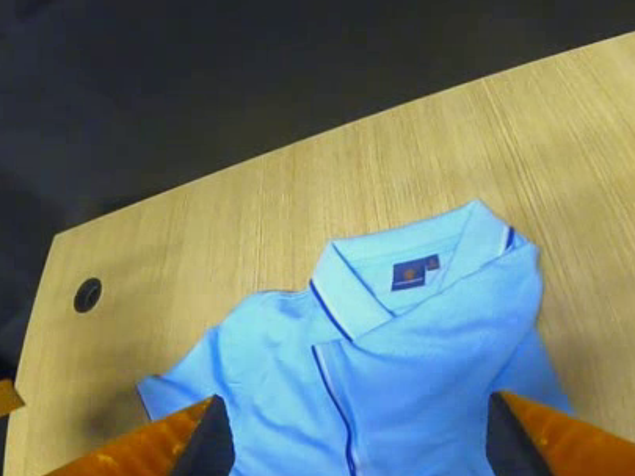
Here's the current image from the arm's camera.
| estimated 3D distance, the surface at column 607, row 296 to the surface at column 130, row 421 (mm) | 473 |
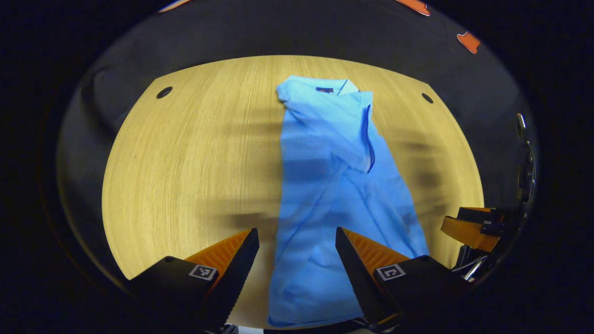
| estimated 3D distance, the surface at column 270, row 167 to the surface at column 306, row 192 (mm) | 68 |
